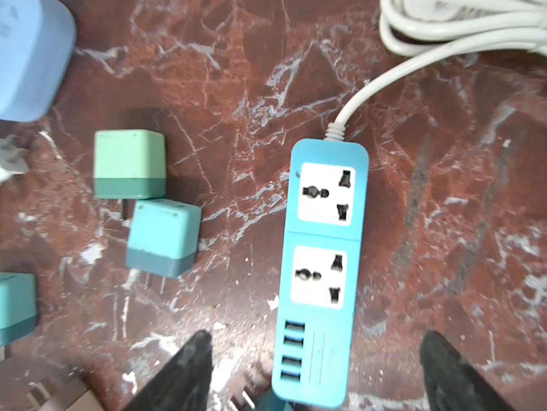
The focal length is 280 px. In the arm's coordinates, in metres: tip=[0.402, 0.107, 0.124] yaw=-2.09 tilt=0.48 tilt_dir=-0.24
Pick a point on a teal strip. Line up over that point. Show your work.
Teal strip: at (529, 18)
Spot straight below the gripper: (328, 267)
Offset right in the picture ≈ 0.117 m
Offset up in the picture ≈ 0.138 m
Picture right, in the arm's axes = (cos(yaw), sin(yaw)) = (cos(-2.09), sin(-2.09)) = (-0.496, -0.868)
Picture up, in the arm's axes = (-sin(yaw), cos(yaw)) = (0.868, -0.496)
Move = offset right * picture right + offset up * picture up = 0.117 * (-0.496, -0.868) + 0.138 * (0.868, -0.496) = (0.062, -0.170) m
New position = tip + move = (0.402, 0.107) + (0.062, -0.170) = (0.464, -0.063) m
Length of the move = sqrt(0.062^2 + (-0.170)^2) = 0.181 m
Already lined up (within 0.02 m)? 0.181 >= 0.02, so no
